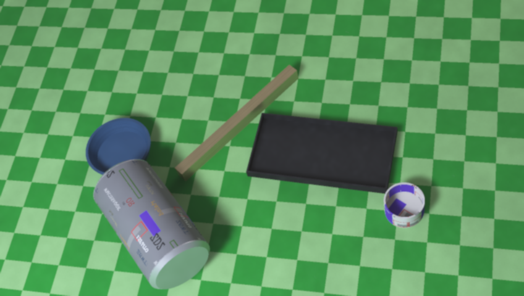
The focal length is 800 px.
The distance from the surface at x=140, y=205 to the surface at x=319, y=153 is 195mm.
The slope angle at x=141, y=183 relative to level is 26°.
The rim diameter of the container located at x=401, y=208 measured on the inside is 36mm.
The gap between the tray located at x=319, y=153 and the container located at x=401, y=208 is 5mm.
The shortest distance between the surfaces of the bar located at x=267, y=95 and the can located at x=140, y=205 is 23mm.
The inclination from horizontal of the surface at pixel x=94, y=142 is 70°.
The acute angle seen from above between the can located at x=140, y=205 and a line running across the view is 55°.
